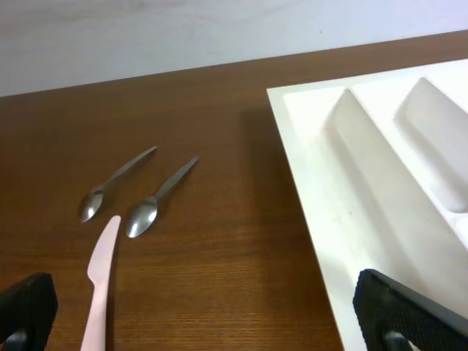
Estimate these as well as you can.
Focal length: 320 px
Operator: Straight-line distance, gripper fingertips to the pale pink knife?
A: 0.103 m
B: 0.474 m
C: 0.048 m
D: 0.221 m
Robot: D
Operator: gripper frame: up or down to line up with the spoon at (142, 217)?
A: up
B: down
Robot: B
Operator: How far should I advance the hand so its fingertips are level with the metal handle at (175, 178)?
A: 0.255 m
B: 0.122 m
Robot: A
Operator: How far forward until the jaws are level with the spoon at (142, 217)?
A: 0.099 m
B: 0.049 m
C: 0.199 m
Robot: C
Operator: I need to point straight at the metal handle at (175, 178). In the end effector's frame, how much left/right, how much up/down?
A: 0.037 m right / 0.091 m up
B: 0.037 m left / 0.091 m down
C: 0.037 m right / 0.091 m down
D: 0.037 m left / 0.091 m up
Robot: B
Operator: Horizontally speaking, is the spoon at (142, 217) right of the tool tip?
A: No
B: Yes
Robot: A
